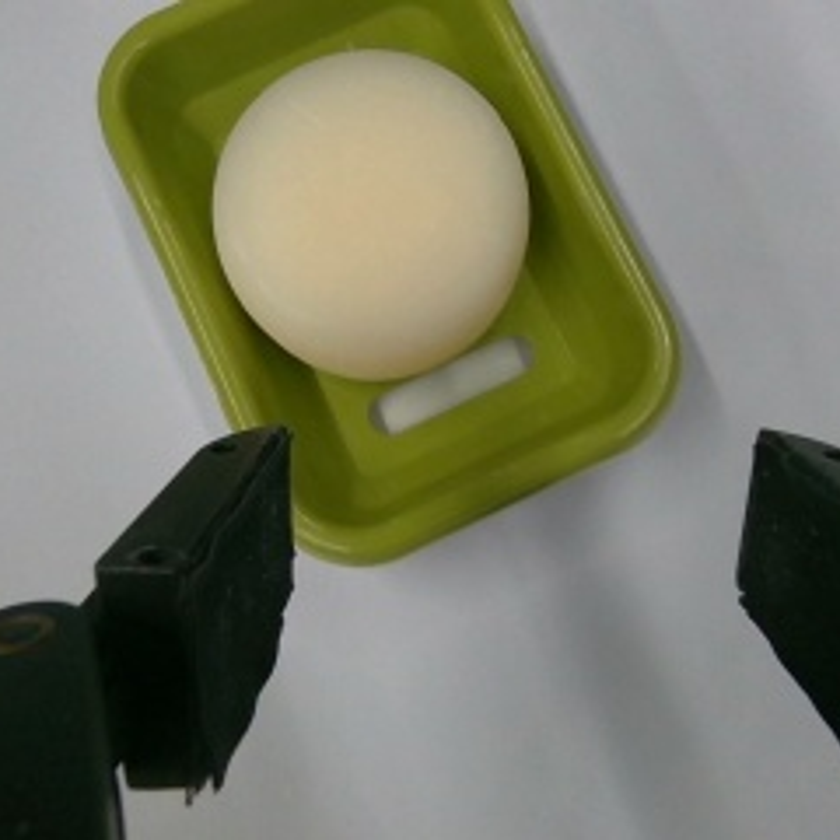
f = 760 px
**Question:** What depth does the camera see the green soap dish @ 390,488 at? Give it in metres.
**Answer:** 0.176 metres.

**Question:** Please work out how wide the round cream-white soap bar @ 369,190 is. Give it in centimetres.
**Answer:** 6.3 centimetres.

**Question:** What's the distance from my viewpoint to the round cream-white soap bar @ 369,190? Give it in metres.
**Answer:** 0.149 metres.

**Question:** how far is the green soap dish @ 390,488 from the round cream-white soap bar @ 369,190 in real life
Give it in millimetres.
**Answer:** 66 millimetres.

